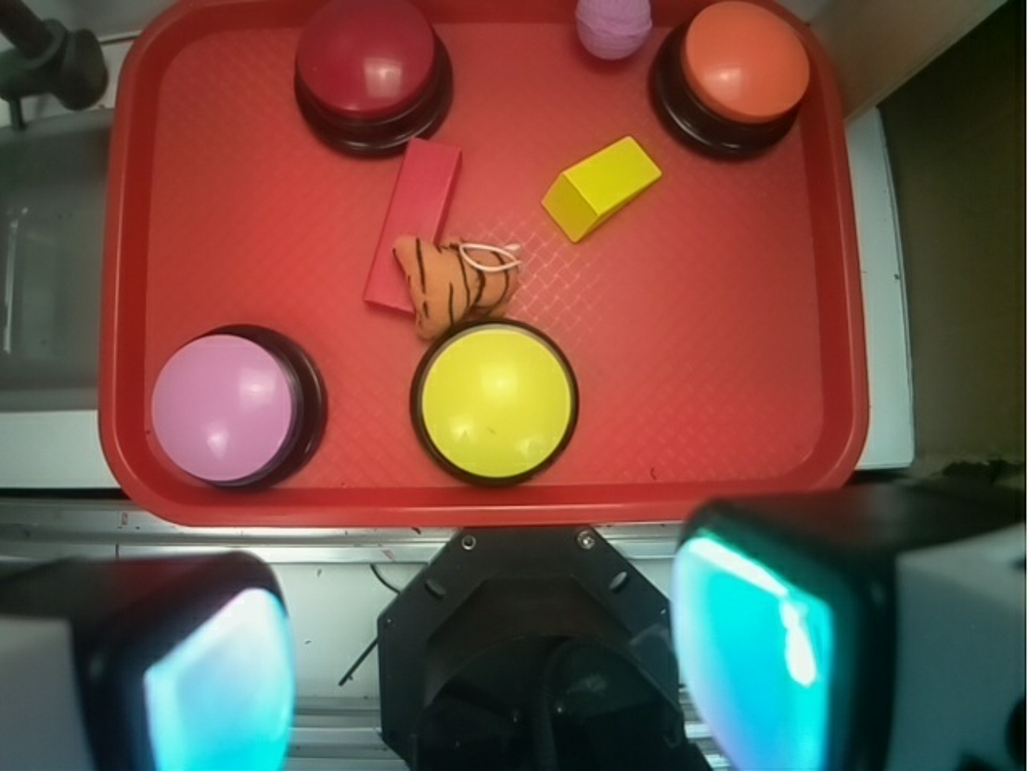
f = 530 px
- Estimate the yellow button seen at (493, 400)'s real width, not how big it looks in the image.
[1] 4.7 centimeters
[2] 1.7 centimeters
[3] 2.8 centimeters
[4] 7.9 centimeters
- [4]
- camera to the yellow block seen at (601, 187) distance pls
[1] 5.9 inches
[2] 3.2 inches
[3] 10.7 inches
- [3]
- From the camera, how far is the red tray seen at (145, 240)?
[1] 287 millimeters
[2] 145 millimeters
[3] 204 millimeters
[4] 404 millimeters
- [1]
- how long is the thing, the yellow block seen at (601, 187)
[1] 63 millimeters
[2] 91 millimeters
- [1]
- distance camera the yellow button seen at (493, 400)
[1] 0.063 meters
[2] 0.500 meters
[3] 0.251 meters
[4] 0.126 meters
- [3]
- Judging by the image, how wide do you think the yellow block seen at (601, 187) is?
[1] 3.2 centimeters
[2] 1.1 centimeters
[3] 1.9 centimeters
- [1]
